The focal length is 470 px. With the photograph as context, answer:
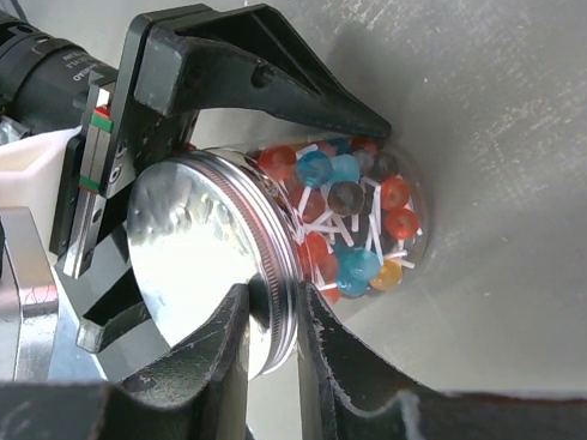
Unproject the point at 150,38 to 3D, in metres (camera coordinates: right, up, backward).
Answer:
(-0.039, 0.050, -0.129)

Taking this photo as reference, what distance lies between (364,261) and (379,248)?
0.011m

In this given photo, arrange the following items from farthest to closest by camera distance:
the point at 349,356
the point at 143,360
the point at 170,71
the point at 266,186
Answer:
the point at 143,360
the point at 266,186
the point at 170,71
the point at 349,356

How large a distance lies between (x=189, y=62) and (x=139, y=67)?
0.048 feet

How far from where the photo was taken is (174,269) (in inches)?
6.60

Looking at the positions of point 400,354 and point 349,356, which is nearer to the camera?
point 349,356

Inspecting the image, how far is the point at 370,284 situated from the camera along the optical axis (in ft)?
0.656

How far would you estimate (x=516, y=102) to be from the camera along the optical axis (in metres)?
0.186

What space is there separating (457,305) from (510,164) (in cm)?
6.8

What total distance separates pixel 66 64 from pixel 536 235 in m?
0.199

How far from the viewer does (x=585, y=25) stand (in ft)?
0.550

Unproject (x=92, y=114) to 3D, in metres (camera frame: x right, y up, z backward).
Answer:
(-0.062, 0.033, -0.144)

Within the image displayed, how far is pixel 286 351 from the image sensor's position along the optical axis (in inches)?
6.09

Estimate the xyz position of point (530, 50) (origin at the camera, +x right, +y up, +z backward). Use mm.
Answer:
(90, 64, -180)

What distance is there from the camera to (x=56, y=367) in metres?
0.520

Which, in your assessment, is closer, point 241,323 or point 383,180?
point 241,323

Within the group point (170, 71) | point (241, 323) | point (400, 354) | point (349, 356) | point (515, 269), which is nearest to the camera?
point (349, 356)

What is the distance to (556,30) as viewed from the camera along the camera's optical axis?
17.3cm

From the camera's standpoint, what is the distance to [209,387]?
7.2 centimetres

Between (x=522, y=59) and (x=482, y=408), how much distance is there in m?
0.183

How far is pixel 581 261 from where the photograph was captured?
18.2cm

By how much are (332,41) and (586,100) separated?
11.5 centimetres

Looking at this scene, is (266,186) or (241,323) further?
(266,186)
